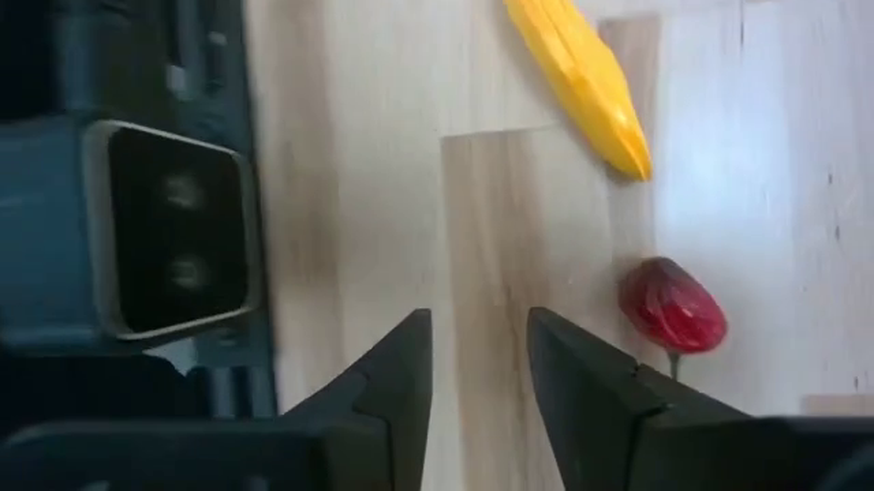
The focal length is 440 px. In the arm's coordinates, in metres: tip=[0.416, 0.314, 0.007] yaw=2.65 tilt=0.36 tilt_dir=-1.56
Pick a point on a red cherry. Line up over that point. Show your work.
Red cherry: at (672, 306)
Going straight down, the gripper lands at: (484, 314)
Gap right in the image ≈ 0.045 m
Gap up in the image ≈ 0.006 m
Image right, in the arm's axes = (cos(yaw), sin(yaw)) = (cos(2.65), sin(2.65)) = (-0.882, 0.472)
Image up, in the arm's axes = (-sin(yaw), cos(yaw)) = (-0.472, -0.882)
Move = gap right × image right + gap up × image up = 0.045 × (-0.882, 0.472) + 0.006 × (-0.472, -0.882) = (-0.043, 0.016) m
Target = tip + move = (0.416, 0.314) + (-0.043, 0.016) = (0.373, 0.330) m
Distance to move = √((-0.043)² + 0.016²) = 0.046 m
Lined up to begin with (within 0.02 m)? 0.046 ≥ 0.02, so no
